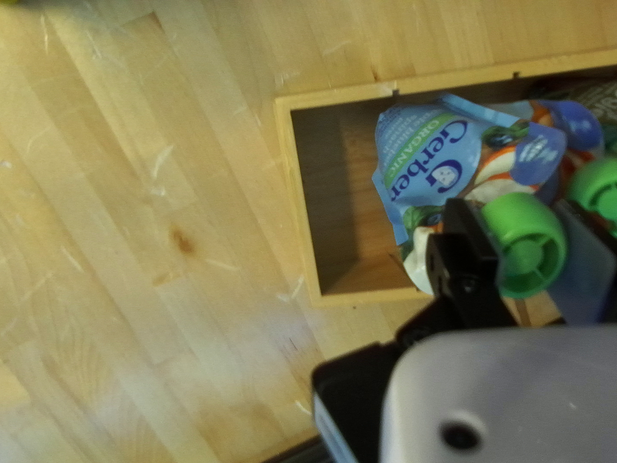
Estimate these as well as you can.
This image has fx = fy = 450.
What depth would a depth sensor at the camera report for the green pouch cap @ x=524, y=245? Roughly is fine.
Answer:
About 14 cm from the camera.
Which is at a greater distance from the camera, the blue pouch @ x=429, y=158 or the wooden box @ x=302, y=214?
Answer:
I think the wooden box.
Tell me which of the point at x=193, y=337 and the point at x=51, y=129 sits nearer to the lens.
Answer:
The point at x=51, y=129 is in front.
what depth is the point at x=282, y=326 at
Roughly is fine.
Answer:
34 cm, roughly.
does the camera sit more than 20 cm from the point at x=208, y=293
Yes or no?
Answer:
yes
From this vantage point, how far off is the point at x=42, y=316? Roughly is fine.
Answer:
About 32 cm from the camera.
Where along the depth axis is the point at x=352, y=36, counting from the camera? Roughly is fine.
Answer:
The point at x=352, y=36 sits about 29 cm away.
